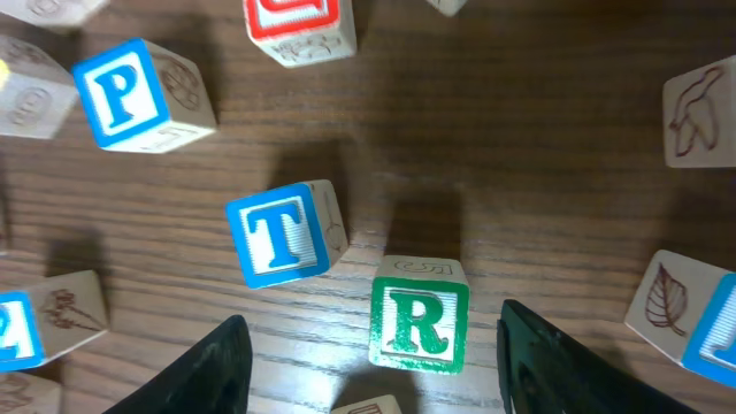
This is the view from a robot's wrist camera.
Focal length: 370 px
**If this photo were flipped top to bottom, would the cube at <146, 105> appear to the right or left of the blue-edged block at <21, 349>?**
Right.

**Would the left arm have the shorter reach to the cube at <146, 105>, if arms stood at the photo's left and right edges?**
Yes.

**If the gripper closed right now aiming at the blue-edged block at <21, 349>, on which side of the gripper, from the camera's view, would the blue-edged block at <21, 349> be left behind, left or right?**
Left.

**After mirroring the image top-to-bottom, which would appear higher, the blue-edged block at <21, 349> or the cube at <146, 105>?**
The blue-edged block.

